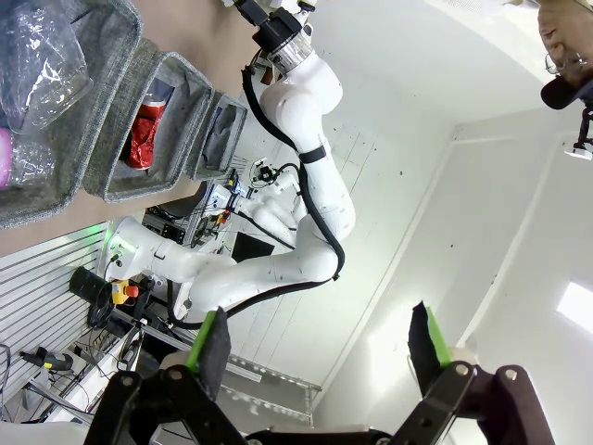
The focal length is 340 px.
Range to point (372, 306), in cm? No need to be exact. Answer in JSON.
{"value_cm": 399}

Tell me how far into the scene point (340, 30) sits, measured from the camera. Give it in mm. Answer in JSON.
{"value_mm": 2723}

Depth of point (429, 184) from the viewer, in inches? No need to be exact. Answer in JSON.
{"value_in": 150}

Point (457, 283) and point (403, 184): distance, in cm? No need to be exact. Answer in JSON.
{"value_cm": 161}

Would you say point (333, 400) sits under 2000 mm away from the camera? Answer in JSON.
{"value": false}

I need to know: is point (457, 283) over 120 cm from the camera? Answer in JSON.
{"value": true}

